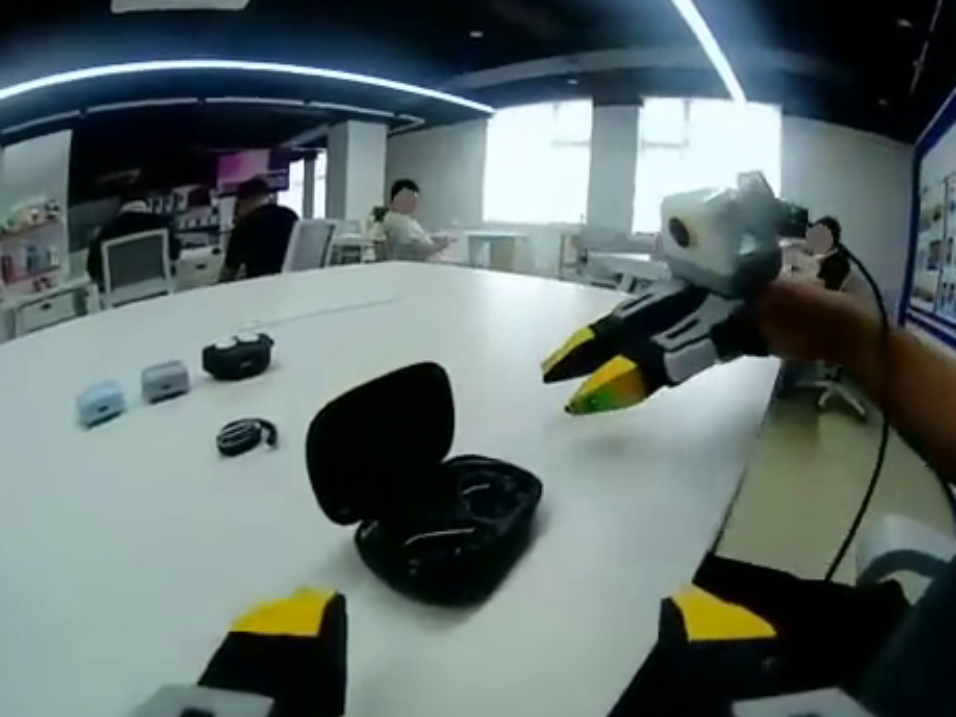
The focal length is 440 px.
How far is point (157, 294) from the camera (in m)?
1.966
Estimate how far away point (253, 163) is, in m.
2.513
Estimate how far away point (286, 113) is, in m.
4.578
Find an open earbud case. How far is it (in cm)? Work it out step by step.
Pixel: (425, 497)
Opposite edges: (343, 395), (499, 577)
Apparent span = sqrt((499 - 343)^2 + (577 - 395)^2) = 240 px
True span: about 9.7 cm
Distance = focal length * true span / apparent span = 440 * 9.7 / 240 = 17.8 cm
